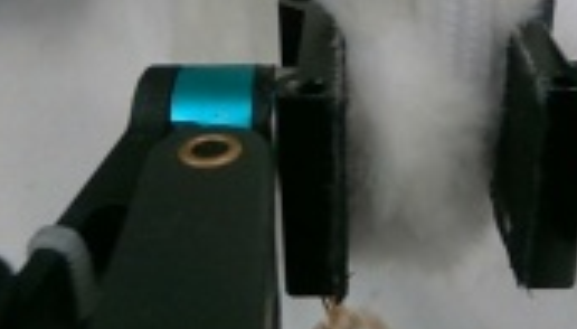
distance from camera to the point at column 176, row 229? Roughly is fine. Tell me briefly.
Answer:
Looks like 6 centimeters.
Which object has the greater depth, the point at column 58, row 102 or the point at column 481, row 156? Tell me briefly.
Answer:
The farther one is the point at column 58, row 102.
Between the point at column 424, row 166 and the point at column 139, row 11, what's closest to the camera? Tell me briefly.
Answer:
The point at column 424, row 166, it seems.
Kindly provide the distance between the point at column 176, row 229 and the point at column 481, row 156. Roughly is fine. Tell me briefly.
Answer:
~6 centimeters
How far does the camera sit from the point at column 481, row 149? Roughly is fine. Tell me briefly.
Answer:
I'd say 10 centimeters.
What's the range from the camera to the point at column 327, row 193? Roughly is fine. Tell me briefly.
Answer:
About 9 centimeters from the camera.
